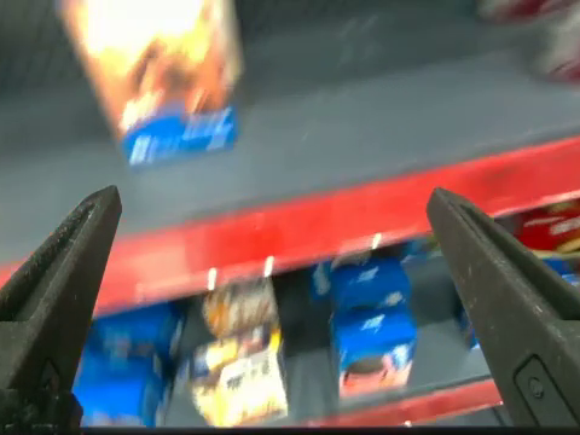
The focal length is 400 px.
1. where is the red strip relative to the camera? answer as x, y, z in millimetres, using x forward, y right, z up.
(251, 37, -6)
